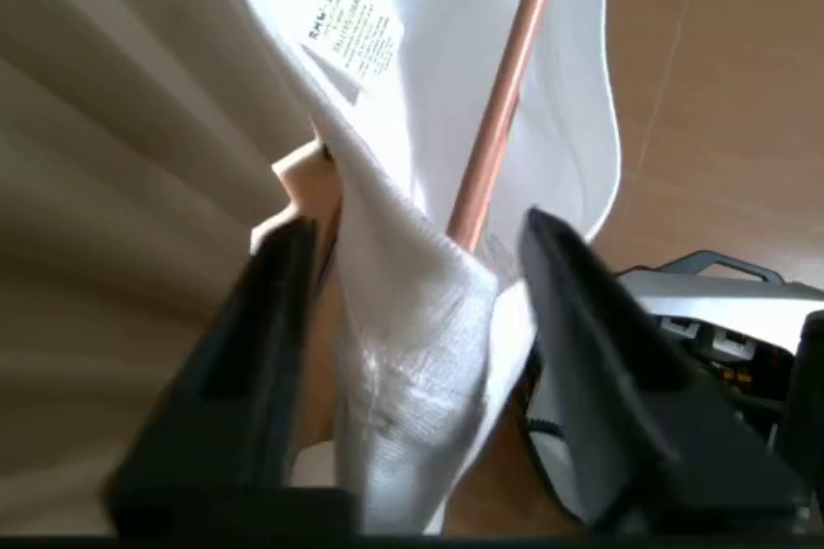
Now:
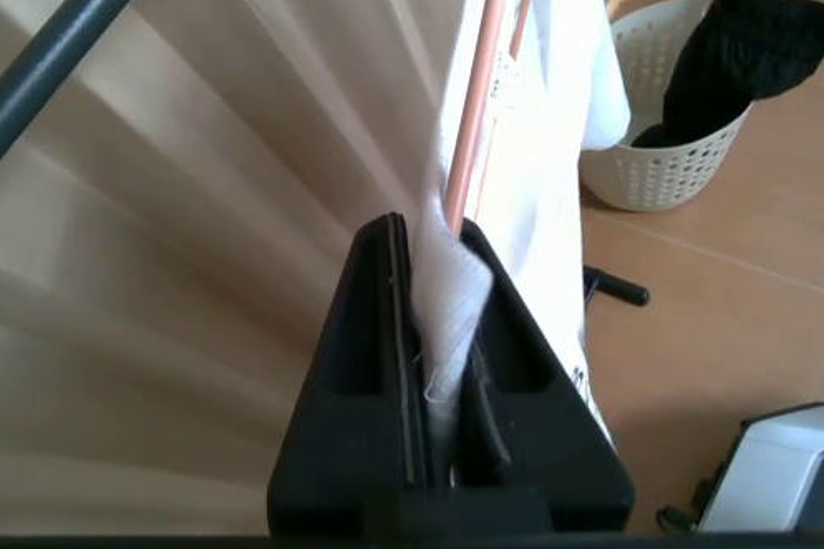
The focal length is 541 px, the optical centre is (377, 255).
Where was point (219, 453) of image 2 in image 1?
[47, 440]
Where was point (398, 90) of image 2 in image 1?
out of view
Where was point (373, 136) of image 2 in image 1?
[166, 49]
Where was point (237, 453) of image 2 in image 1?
[71, 433]
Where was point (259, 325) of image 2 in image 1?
[64, 293]
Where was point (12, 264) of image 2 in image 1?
out of view
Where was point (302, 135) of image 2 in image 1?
[68, 56]
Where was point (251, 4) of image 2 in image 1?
out of view
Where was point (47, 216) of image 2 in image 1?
out of view
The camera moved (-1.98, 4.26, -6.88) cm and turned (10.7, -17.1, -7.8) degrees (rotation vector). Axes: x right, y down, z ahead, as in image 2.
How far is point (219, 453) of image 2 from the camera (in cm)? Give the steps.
Same point in image 1: (47, 440)
Lens distortion: small
Corrected for the turn = (47, 440) rotated by (-10.7, 17.1, 7.8) degrees = (198, 493)
Disparity in y = 493 - 453 = 40 px
Pixels from centre = 493 - 255 = 238 px
Depth = (focal length × move down - pixels from centre × move ahead) / disparity = (541 × 4.26 - 238 × (-6.88)) / 40 = (2304.66 - (-1637.44)) / 40 = 3942.1 / 40 = 98.6 cm
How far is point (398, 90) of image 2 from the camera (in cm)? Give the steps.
Same point in image 1: out of view, so can't triangulate
Estimated depth ≈ 98.6 cm
